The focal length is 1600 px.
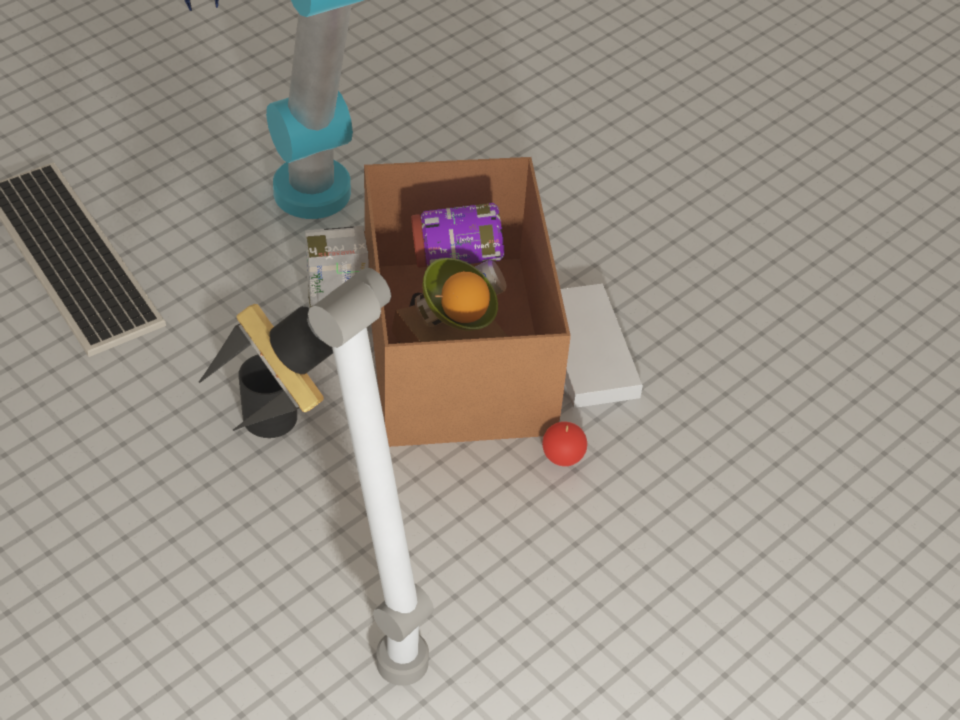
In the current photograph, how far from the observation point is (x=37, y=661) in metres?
2.108

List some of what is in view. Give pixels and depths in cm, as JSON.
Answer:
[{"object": "keyboard", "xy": [75, 261], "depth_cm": 257.9}, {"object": "box", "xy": [597, 350], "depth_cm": 248.3}]

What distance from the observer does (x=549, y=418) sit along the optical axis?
7.787ft

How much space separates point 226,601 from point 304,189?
31.10 inches

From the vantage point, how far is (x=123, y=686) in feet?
6.855

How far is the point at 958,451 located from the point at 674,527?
18.50 inches

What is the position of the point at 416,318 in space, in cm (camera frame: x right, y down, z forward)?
(-9.7, -6.4, 246.2)

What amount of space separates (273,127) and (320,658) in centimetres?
92.4

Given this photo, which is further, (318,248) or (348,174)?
(348,174)

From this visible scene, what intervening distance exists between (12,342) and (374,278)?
781 millimetres

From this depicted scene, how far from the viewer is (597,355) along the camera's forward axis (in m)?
2.476

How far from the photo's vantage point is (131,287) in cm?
254.6

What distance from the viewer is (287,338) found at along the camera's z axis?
78.33 inches

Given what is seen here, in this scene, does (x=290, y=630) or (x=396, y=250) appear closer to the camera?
(x=290, y=630)

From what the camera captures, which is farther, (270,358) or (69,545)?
(69,545)

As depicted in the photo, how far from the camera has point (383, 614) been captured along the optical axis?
2012 millimetres

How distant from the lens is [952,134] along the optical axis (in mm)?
2923

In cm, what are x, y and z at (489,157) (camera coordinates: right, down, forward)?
(1.7, -35.6, 282.2)
